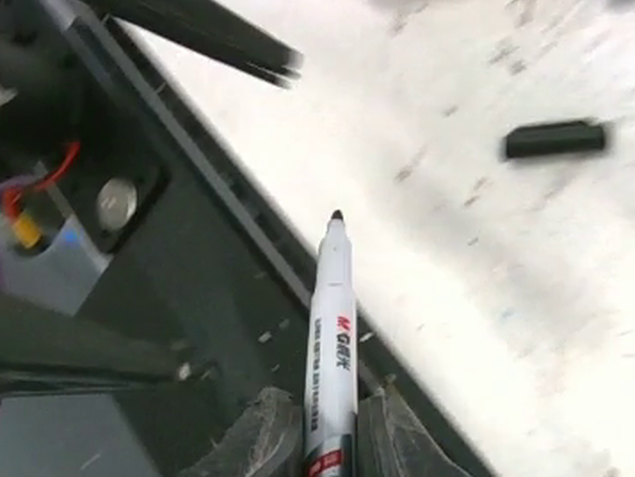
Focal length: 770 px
Which one's nearer, the point at column 393, row 237 or the point at column 66, row 40?
point at column 393, row 237
Which one is more in the foreground, the point at column 233, row 346 or the point at column 486, row 461?
point at column 486, row 461
Identify whichever of the point at column 36, row 61 and the point at column 306, row 98 lies farther from the camera.
point at column 36, row 61
Measure how far the point at column 66, row 40 and the point at column 306, row 98 are from each other. I need it in mm. Roughly is fine. Just the number.
187
How far does the point at column 561, row 203 lie from the point of view of this shot (mm)? Roughly is fine. Just the number.
313
Can you estimate how far the point at column 561, row 203 is from the point at column 486, row 461 (mm)? Roughly is fine. Just the number.
113
